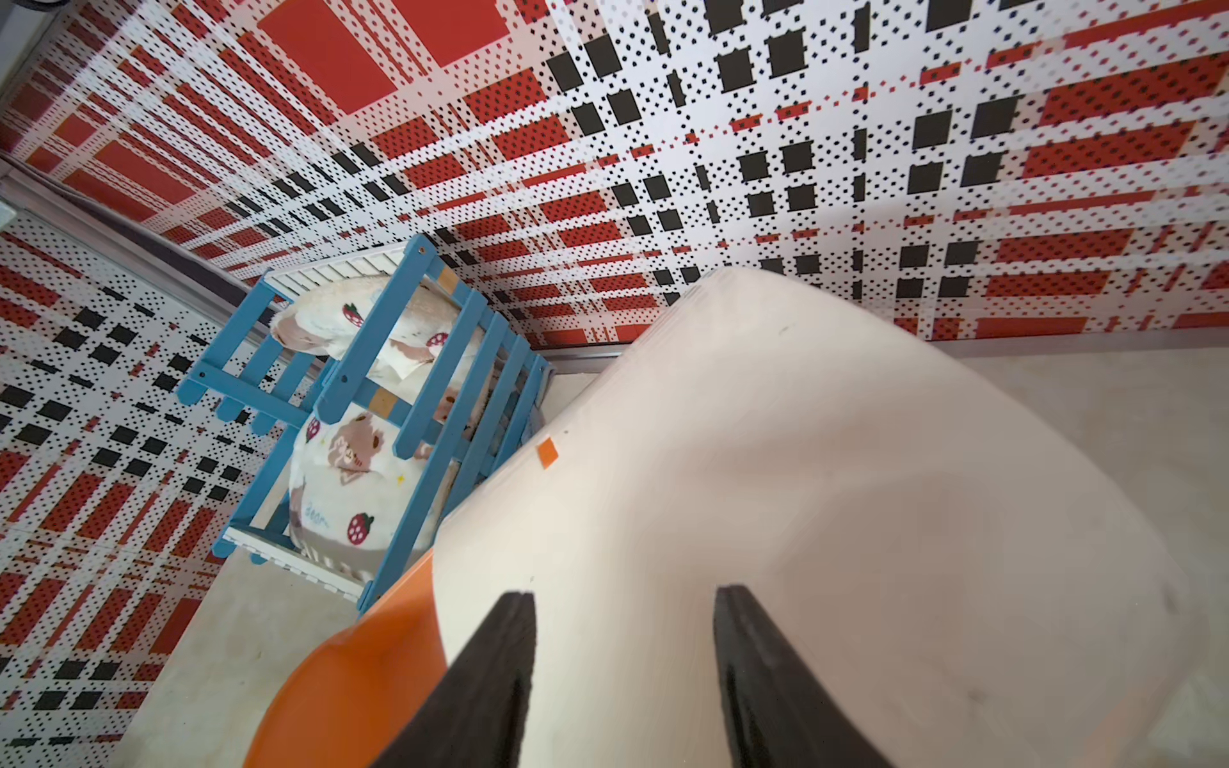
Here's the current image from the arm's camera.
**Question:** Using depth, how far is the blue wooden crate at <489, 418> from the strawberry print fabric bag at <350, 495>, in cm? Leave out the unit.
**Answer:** 15.8

